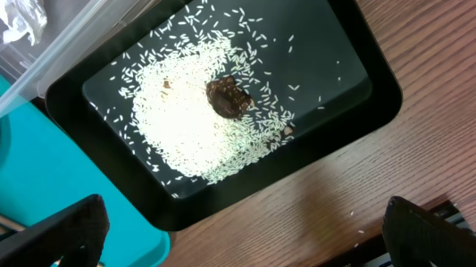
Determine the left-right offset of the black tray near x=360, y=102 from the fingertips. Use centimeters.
11.1 cm to the right
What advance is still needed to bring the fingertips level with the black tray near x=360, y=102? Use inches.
7.3 in
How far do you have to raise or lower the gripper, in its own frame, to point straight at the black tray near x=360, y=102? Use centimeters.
4.2 cm down
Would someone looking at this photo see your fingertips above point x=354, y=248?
yes
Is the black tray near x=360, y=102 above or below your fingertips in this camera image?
above
